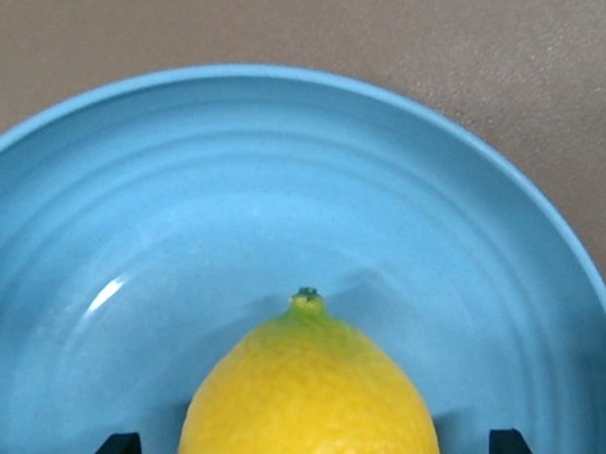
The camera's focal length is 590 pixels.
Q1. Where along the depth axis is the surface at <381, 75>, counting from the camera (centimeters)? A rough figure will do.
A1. I'd estimate 16 centimetres.

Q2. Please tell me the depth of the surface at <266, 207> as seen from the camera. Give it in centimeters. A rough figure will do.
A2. 15 centimetres.

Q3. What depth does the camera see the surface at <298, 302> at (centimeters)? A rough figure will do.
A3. Around 14 centimetres.

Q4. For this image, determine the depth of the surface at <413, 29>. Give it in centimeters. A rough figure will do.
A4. It's 16 centimetres away.

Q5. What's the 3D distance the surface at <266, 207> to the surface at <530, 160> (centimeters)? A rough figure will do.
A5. Around 8 centimetres, point to point.

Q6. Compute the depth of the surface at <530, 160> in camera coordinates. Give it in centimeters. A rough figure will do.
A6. The surface at <530, 160> sits about 16 centimetres away.

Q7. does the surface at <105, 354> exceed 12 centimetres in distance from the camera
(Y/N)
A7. Y

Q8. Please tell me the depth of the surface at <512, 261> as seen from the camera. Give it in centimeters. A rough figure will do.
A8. Roughly 15 centimetres.

